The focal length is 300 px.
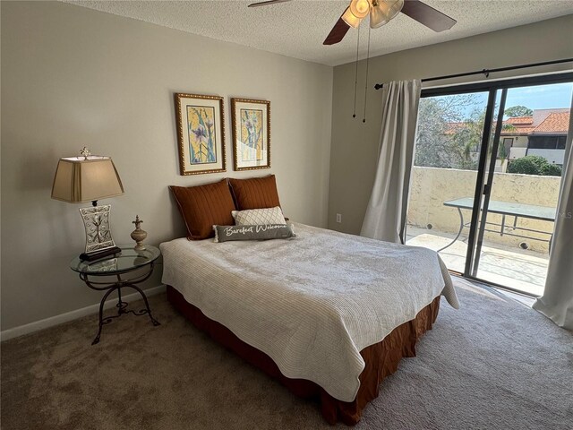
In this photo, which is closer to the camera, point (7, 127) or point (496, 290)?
point (7, 127)

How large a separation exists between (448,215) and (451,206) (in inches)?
4.6

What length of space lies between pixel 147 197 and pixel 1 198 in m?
0.99

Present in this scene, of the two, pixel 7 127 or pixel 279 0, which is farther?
pixel 7 127

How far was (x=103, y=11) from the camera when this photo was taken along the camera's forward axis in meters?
2.38

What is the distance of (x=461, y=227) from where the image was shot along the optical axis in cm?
342

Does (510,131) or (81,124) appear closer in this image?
(81,124)

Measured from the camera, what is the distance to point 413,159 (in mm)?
3521

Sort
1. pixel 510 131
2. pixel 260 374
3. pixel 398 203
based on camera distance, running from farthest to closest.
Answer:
pixel 398 203 → pixel 510 131 → pixel 260 374

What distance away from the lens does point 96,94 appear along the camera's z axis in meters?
2.44

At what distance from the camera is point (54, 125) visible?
7.47 feet

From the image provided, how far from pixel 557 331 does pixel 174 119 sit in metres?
3.77

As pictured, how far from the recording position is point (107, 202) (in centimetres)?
261

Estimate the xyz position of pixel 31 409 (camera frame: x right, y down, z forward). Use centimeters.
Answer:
(-143, 109, 170)

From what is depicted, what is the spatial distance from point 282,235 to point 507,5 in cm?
257

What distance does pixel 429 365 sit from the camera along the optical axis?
6.75 ft

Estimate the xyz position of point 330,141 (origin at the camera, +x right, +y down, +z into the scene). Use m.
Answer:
(0.64, -1.06, 4.38)

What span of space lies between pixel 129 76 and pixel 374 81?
2722 millimetres

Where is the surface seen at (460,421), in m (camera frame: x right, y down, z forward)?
(0.94, 1.11, 1.64)

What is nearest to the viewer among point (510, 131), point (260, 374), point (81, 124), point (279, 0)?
point (279, 0)

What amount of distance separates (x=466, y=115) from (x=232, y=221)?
2.71 metres

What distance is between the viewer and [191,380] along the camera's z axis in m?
1.92

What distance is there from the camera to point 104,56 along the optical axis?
2.43 metres
